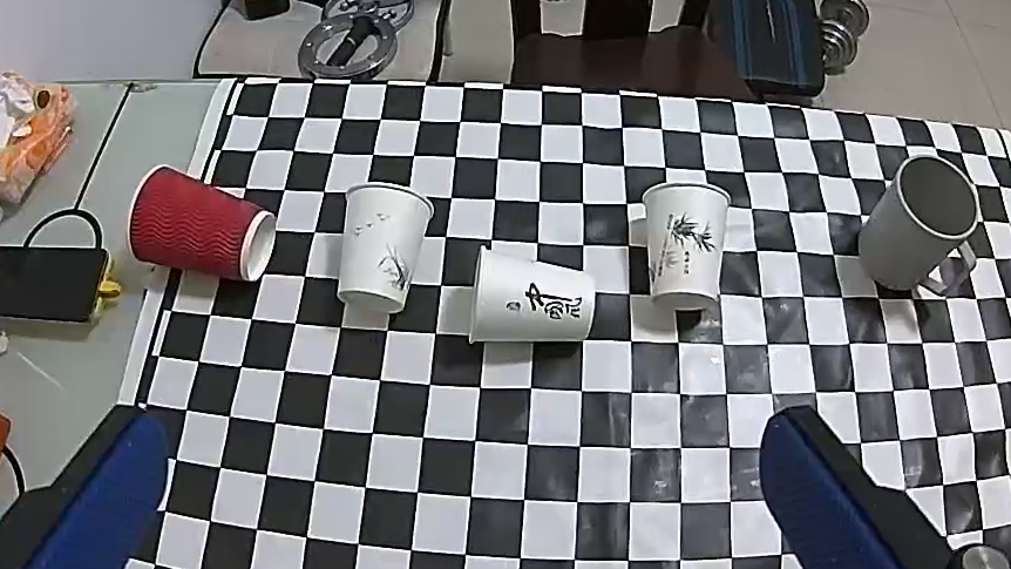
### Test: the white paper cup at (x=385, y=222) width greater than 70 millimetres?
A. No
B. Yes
A

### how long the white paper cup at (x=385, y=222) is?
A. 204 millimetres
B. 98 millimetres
B

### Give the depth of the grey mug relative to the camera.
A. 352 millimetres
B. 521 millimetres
B

